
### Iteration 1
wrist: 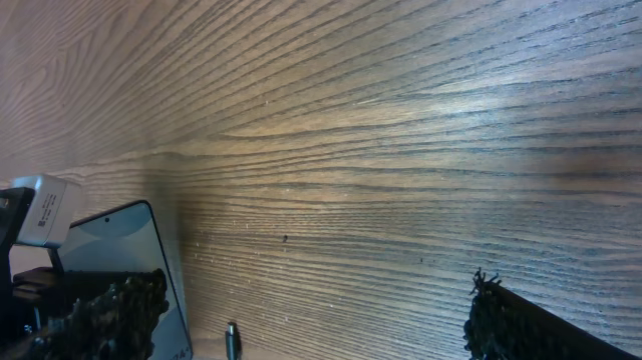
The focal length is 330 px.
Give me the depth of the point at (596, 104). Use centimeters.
11.8 cm

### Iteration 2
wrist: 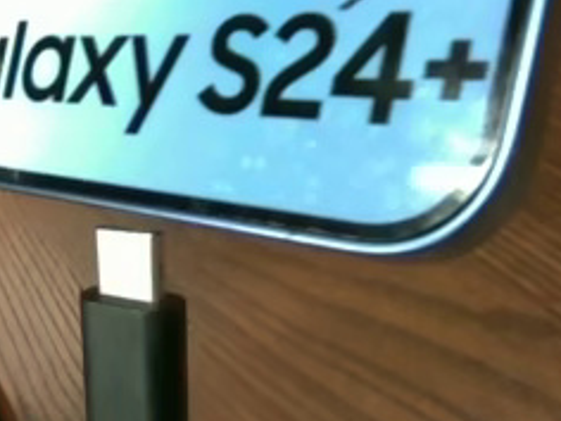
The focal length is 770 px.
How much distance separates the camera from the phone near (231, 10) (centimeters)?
6.8 cm
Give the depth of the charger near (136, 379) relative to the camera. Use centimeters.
8.5 cm
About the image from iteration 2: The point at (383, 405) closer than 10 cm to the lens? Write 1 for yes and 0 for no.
0
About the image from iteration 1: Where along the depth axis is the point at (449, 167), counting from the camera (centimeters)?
15.0 cm
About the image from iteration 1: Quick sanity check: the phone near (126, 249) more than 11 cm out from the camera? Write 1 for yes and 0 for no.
1
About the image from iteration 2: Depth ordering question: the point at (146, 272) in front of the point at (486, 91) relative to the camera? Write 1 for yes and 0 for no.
0
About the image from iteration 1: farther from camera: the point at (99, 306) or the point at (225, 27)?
the point at (225, 27)
